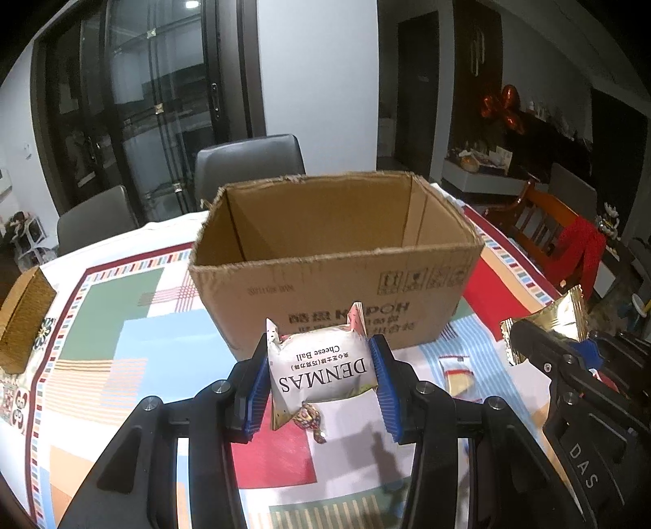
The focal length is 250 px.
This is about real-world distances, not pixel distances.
The vector from the spot at 151,302 to the spot at 176,178 has a length of 124.7 centimeters.
The z-distance from the camera to the spot at 442,186 is 231.6 centimeters.
The real-world distance between the spot at 317,460 and the spot at 442,186 is approximately 272.6 centimeters.
The estimated depth of the spot at 400,400 from the camera is 7.3 centimeters.
Seen from the camera, the spot at 468,308 lies at a depth of 31.1 centimeters.
